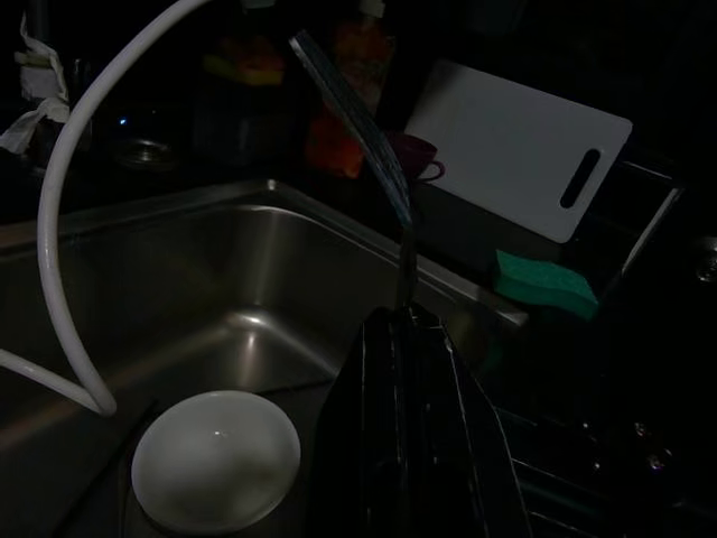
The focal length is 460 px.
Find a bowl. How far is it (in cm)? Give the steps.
Position in the image: (215, 464)
Opposite edges: (132, 462), (299, 462)
Size in the image = 299 - 132 = 167 px
True size ≈ 14.8 cm
Distance = focal length · true size / size in the image = 460 · 14.8 / 167 = 40.8 cm
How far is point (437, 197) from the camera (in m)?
0.70
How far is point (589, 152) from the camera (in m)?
0.64
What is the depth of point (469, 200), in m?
0.72
